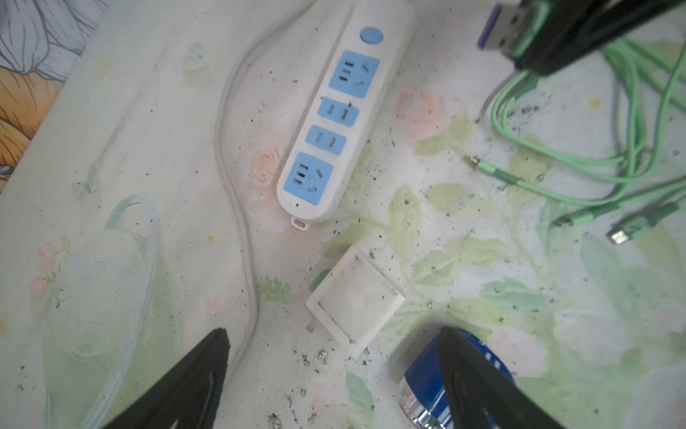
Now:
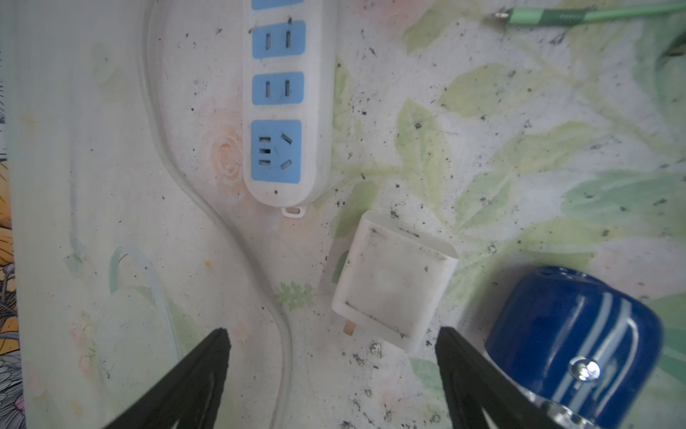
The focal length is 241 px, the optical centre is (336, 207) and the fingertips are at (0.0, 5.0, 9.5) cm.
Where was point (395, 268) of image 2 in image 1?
[362, 289]
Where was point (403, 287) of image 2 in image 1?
[363, 305]
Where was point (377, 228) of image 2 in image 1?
[360, 257]
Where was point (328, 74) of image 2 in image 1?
[360, 145]
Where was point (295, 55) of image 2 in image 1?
[345, 126]
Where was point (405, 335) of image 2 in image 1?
[353, 342]
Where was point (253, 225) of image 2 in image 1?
[263, 222]
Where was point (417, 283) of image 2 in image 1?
[374, 306]
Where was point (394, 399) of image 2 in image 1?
[323, 404]
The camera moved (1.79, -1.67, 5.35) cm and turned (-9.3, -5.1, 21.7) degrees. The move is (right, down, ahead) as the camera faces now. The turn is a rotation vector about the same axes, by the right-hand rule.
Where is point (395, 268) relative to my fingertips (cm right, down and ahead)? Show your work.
Match in image 1: (362, 289)
Lens distortion: small, but non-square pixels can throw off triangulation
Estimated depth ≈ 13.2 cm
Right of the camera ≈ 3.2 cm
Down from the camera ≈ 3.1 cm
From the fingertips = (right, down, depth) - fingertips = (3.2, 3.1, 13.2) - (0.0, 5.0, 9.5) = (3.2, -1.9, 3.7) cm
Between the fingers? no
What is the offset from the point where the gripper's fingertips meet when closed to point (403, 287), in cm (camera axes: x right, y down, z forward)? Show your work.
Match in image 1: (363, 305)
Lens distortion: small
Without the rotation = (363, 305) rotated by (9.3, 5.1, -21.7) degrees = (409, 244)
Disparity in y = 244 - 287 = -43 px
Pixels from centre = 244 - 207 = 37 px
Depth = (focal length × move down - pixels from centre × move ahead) / disparity = (241 × (-1.67) - 37 × 5.35) / (-43) = (-402.47 - 197.95) / (-43) = -600.42 / (-43) = 14.0 cm
Right of the camera ≈ 3.9 cm
Down from the camera ≈ 4.3 cm
From the fingertips = (right, down, depth) - fingertips = (3.9, 4.3, 14.0) - (0.0, 5.0, 9.5) = (3.9, -0.7, 4.5) cm
Between the fingers? no
